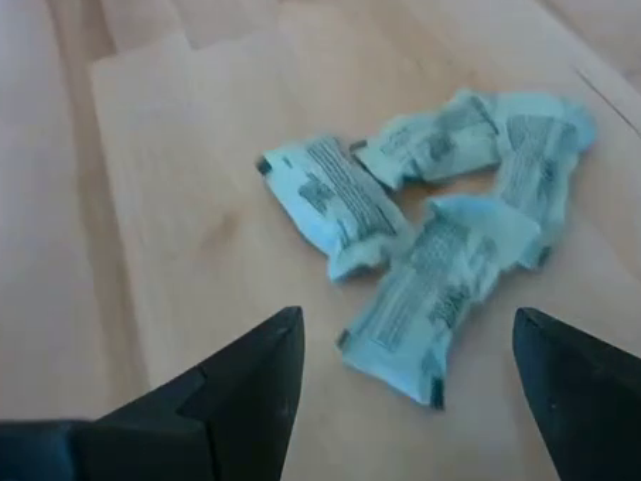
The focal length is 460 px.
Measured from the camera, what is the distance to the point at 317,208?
0.131m

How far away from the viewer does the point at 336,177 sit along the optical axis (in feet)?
0.454

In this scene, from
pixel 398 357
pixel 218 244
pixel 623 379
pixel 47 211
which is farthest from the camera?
pixel 47 211

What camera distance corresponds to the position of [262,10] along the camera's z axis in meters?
0.205

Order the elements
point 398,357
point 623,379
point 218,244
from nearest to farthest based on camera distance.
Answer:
point 623,379, point 398,357, point 218,244

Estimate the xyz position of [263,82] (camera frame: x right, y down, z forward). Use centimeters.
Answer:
(-2.1, -6.1, 18.0)

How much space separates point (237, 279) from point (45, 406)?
0.197 feet

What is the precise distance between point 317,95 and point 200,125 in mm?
45

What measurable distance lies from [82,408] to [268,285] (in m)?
0.058

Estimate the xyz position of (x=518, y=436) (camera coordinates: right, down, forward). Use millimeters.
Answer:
(46, 46, 101)

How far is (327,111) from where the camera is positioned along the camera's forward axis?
166 mm

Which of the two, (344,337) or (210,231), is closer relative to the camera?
(344,337)

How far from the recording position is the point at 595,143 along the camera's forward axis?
0.137 meters

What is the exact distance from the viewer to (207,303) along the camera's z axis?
0.447 ft

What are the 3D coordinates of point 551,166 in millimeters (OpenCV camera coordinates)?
(65, -21, 124)

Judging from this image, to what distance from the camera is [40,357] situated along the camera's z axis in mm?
138

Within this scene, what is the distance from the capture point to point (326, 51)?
0.183m

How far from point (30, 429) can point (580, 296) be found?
4.69 inches

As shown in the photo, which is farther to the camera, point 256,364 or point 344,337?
point 344,337

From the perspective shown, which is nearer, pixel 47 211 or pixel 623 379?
pixel 623 379

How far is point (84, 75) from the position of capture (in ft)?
0.667

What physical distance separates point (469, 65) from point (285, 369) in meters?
0.133

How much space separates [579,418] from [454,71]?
13.0 centimetres
